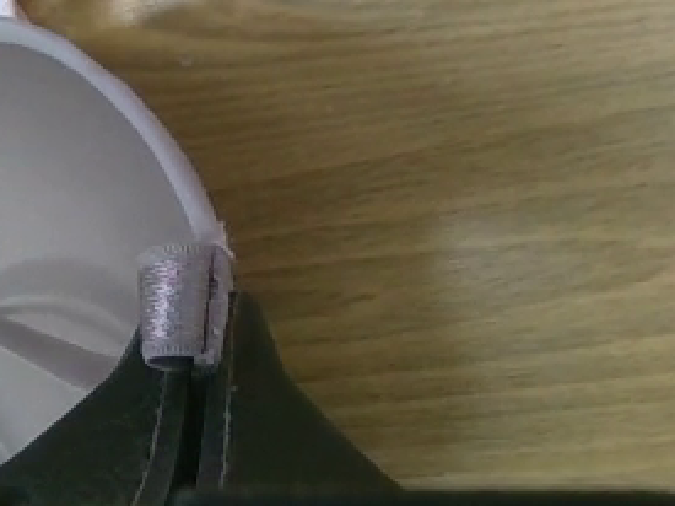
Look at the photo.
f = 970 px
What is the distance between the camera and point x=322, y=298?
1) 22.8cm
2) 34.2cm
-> 1
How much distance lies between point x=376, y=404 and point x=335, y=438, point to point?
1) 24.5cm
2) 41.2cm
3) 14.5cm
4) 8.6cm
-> 3
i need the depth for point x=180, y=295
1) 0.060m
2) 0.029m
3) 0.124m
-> 3
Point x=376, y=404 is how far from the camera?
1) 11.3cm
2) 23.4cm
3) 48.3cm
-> 2
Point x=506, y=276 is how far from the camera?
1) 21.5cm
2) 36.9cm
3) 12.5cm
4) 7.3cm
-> 1
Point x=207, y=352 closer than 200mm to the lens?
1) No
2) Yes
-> 2
